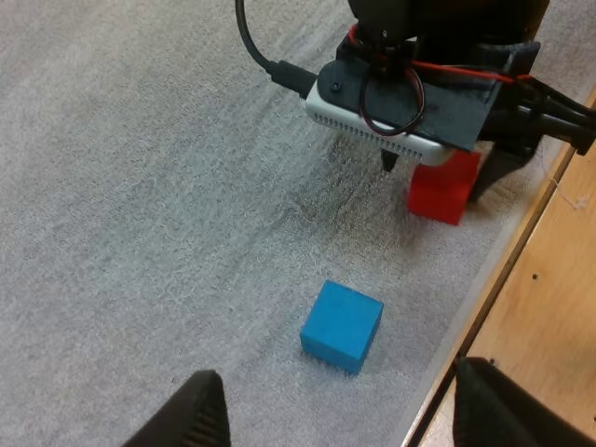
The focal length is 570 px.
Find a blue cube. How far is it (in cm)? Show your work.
Location: (338, 332)
Opposite edges: (326, 360), (356, 291)
Apparent size = √((356 - 326)² + (360 - 291)²) = 75 px
True size ≈ 4.9 cm
Distance = focal length × true size / apparent size = 570 × 4.9 / 75 = 37.2 cm
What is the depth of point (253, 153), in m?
0.46
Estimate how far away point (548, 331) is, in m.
0.38
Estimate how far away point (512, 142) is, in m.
0.34
